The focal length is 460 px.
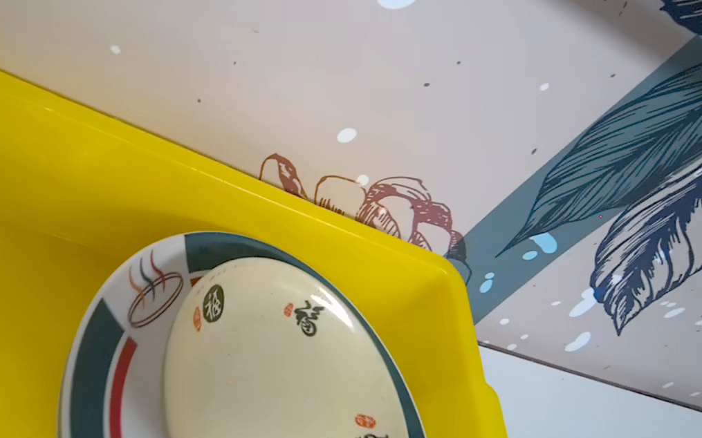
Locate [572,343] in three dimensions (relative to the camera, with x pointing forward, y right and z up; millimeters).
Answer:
(510, 204, -117)

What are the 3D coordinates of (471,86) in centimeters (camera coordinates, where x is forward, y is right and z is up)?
(29.3, 6.1, 6.7)

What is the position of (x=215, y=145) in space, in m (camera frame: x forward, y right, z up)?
(0.286, -0.086, 0.043)

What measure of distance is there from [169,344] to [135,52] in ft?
0.49

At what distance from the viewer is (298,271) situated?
0.816 feet

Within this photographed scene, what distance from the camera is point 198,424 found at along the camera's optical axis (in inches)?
7.11

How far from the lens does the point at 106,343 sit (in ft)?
0.58

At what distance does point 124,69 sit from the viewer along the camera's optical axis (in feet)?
0.79

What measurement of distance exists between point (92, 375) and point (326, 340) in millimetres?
120

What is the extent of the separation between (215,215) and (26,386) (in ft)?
0.44

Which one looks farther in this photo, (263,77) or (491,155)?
(491,155)

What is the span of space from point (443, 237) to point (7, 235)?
304 mm

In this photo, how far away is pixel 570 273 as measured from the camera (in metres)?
0.43

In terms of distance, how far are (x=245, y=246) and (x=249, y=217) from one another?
17mm

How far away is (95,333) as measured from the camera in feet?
0.57

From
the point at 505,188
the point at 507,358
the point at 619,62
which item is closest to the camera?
the point at 619,62

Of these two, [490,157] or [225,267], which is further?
[490,157]

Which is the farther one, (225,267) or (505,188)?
(505,188)

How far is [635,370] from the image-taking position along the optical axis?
567 millimetres

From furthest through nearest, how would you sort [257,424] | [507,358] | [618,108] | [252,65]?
1. [507,358]
2. [618,108]
3. [252,65]
4. [257,424]

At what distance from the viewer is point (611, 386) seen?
0.54 m

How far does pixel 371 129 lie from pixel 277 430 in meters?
0.17

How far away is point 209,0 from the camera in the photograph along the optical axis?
0.23 metres
